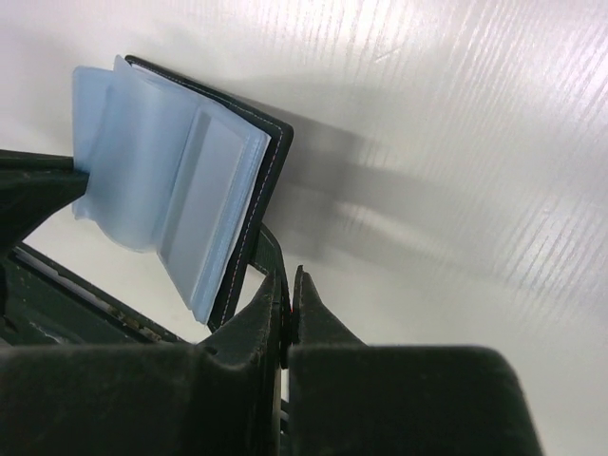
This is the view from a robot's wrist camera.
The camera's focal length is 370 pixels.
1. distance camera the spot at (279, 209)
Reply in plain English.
The distance between the lens and the spot at (279, 209) is 8.7 in.
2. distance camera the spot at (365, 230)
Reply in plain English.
The distance between the lens and the spot at (365, 230) is 8.0 in.
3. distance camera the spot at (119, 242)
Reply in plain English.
The distance between the lens and the spot at (119, 242) is 8.3 in.
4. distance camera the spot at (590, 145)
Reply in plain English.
The distance between the lens and the spot at (590, 145) is 5.9 in.
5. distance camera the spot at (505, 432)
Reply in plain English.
The distance between the lens and the spot at (505, 432) is 1.2 in.
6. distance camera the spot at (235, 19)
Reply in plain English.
The distance between the lens and the spot at (235, 19) is 7.6 in.
